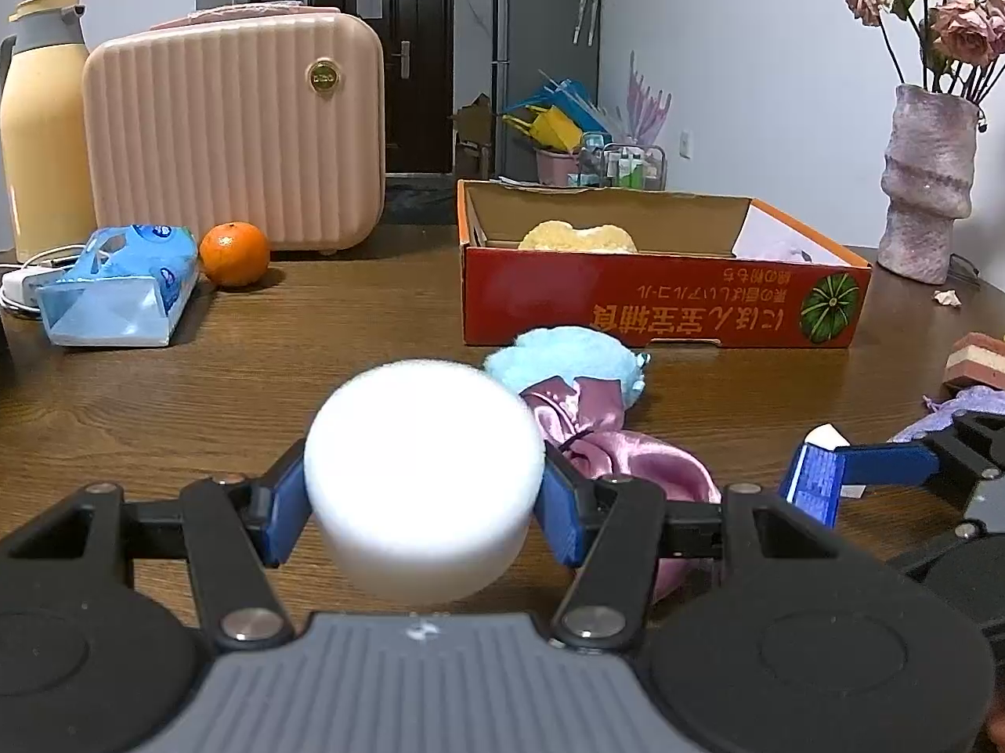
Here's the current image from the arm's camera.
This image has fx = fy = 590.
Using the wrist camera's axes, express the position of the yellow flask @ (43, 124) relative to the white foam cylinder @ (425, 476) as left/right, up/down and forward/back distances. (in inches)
16.2 inches to the left; 9.2 inches up; 15.4 inches forward
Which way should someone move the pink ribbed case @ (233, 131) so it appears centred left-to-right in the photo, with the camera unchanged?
right
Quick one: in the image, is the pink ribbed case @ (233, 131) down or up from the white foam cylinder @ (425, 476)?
up
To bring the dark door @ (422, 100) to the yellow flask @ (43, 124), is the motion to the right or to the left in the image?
left
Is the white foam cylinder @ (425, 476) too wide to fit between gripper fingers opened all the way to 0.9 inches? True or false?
true
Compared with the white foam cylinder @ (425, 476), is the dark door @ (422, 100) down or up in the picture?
up
